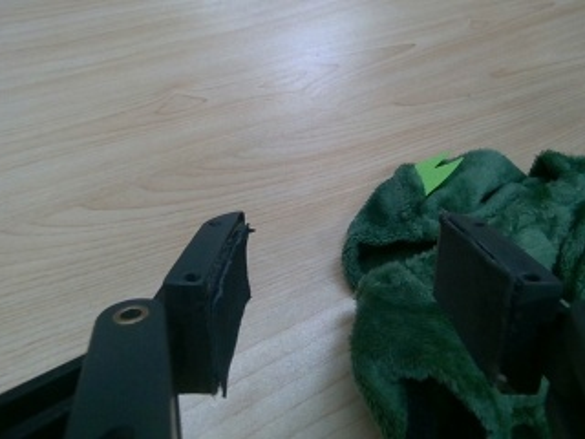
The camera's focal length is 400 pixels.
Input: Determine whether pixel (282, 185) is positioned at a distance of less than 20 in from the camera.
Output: yes
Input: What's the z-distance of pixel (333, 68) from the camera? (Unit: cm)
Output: Depth: 28.1 cm.
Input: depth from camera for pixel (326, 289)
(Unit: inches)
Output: 7.5 in from the camera.
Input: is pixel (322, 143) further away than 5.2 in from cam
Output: yes
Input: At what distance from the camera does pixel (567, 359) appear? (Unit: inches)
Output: I'd estimate 2.6 in.
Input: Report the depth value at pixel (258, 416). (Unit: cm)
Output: Roughly 15.9 cm from the viewpoint.
